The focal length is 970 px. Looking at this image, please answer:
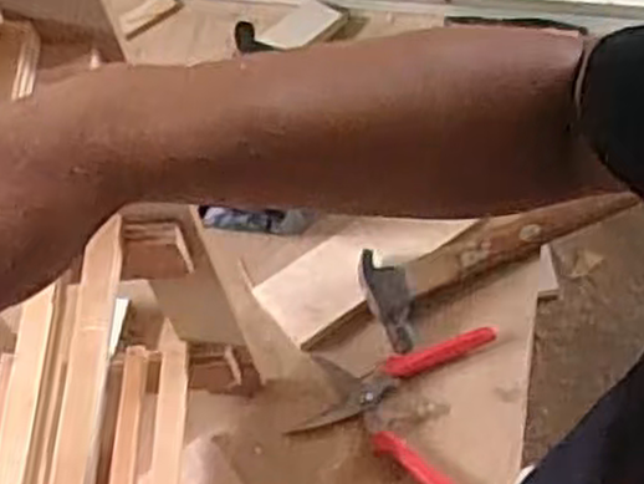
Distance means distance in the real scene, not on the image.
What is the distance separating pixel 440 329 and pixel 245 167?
1.519ft

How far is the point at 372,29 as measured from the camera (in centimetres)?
103.8

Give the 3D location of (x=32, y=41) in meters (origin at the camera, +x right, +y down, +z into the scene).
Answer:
(-0.134, -0.094, 0.477)

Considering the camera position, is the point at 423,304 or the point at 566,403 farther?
the point at 566,403

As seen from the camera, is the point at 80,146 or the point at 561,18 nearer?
the point at 80,146

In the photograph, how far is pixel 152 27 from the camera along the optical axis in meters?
1.062

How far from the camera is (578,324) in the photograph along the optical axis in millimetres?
1611

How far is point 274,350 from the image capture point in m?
0.848

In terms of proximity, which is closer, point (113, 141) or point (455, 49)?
point (113, 141)

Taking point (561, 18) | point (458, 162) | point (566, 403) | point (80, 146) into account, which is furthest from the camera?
point (566, 403)

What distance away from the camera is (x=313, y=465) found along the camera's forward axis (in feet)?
2.567

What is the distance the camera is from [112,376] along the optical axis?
76.3 centimetres

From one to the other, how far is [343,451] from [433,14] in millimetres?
485

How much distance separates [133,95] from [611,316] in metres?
1.350

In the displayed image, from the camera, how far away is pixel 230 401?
2.703 feet

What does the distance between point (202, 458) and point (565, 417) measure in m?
0.900

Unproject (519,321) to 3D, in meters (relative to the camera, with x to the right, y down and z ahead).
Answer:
(0.168, 0.068, 0.818)

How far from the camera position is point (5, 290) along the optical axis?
360mm

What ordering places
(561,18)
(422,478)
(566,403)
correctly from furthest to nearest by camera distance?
(566,403) → (561,18) → (422,478)

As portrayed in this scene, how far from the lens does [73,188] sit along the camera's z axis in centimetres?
35.3

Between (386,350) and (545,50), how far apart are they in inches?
16.21

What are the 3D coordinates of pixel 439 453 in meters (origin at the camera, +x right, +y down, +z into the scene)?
(0.095, 0.170, 0.776)

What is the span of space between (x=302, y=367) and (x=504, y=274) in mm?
189
